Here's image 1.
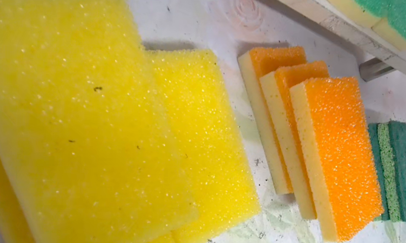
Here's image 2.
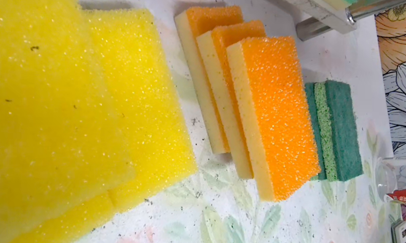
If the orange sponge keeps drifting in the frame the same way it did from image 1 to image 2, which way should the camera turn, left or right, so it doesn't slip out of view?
left
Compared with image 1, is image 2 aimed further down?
yes
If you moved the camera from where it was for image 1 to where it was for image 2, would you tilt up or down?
down
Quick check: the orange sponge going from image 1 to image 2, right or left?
left
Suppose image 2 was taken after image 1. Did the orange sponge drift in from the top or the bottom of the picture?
the bottom
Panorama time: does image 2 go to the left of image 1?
no
